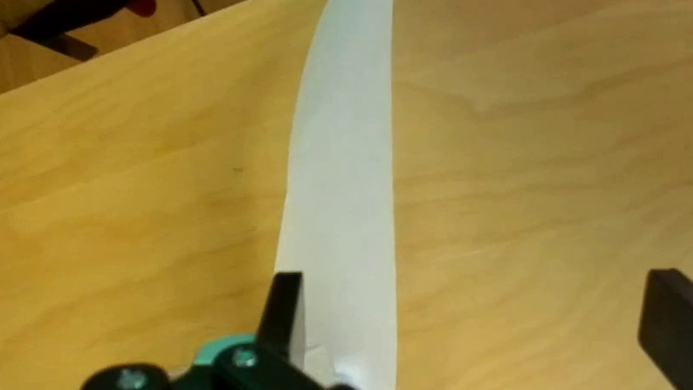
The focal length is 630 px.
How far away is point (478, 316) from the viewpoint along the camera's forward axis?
0.280 metres

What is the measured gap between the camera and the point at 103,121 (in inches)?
13.40

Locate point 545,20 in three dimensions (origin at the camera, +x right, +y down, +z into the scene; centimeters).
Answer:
(8.6, -7.6, 27.4)

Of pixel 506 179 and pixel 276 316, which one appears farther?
pixel 506 179

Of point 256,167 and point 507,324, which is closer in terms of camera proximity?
point 507,324

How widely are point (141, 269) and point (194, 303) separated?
0.034 metres

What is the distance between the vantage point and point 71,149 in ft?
1.132

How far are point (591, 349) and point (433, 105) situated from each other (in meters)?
0.127

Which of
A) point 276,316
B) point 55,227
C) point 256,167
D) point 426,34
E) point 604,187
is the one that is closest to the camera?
point 276,316

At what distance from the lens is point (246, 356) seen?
0.377 feet

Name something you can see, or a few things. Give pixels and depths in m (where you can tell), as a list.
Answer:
- tabletop (577, 158): 0.271 m
- paper (346, 158)

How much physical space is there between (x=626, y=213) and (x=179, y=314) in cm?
21.7

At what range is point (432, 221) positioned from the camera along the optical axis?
0.940 feet

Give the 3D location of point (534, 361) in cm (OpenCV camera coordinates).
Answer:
(8.3, 7.3, 27.4)

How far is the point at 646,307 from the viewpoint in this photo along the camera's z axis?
0.155 metres

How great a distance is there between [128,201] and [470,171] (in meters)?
0.177

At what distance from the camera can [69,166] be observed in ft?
1.132

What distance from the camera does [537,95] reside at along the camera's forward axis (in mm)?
275
